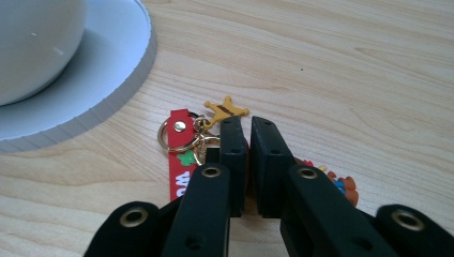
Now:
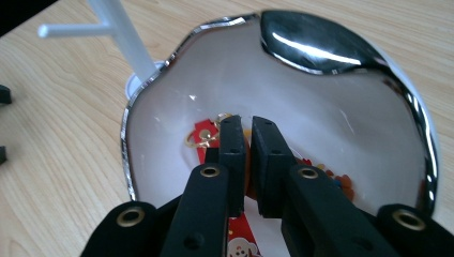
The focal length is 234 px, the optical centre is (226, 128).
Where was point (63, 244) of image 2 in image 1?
out of view
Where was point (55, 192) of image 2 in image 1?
out of view
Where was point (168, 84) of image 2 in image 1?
out of view
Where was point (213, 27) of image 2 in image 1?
out of view
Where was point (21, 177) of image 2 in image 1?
out of view
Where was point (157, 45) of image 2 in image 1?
out of view
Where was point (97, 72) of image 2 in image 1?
out of view
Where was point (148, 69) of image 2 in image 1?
out of view
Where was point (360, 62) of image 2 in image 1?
out of view
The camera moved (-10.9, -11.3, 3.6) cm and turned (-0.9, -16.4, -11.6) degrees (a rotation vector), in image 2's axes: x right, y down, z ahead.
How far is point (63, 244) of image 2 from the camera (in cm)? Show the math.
In image 1: out of view, so can't triangulate
Depth by eye ≈ 18.0 cm
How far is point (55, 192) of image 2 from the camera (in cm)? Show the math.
In image 1: out of view, so can't triangulate
Depth by eye ≈ 20.5 cm
